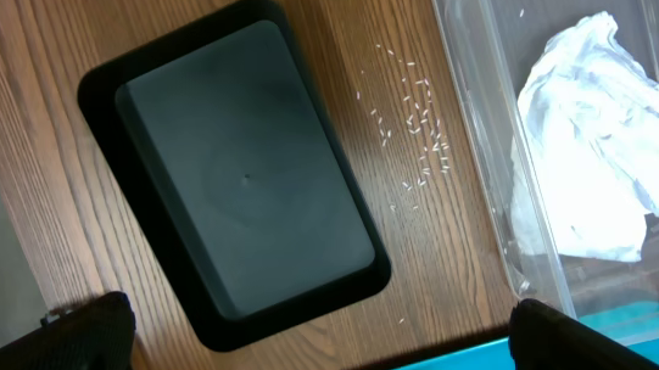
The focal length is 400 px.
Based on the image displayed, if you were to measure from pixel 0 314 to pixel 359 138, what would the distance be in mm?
1551

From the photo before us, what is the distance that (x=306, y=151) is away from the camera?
36.7cm

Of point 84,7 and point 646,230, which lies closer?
point 84,7

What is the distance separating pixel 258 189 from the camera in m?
0.374

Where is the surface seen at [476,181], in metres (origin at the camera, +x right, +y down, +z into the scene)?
(0.138, -0.003, 0.373)

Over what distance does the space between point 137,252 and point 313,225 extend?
0.177m

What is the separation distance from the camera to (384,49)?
0.352 m

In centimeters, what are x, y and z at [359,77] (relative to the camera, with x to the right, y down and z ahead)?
(2.7, -9.8, 35.6)

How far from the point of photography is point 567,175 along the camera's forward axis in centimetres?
34.0

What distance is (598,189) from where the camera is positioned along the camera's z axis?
337mm

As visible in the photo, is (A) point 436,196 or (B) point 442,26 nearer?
(B) point 442,26

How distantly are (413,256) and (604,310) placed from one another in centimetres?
19.4

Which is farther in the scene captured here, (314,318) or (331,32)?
(314,318)

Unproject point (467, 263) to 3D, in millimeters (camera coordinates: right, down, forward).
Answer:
(134, 76, 387)

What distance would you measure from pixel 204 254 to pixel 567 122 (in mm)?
346

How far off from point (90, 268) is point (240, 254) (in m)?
0.152

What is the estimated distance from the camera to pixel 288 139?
36.5 cm

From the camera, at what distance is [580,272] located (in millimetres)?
383

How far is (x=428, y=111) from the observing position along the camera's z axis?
0.361 metres

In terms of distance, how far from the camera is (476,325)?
399mm

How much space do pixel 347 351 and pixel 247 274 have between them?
0.421 feet
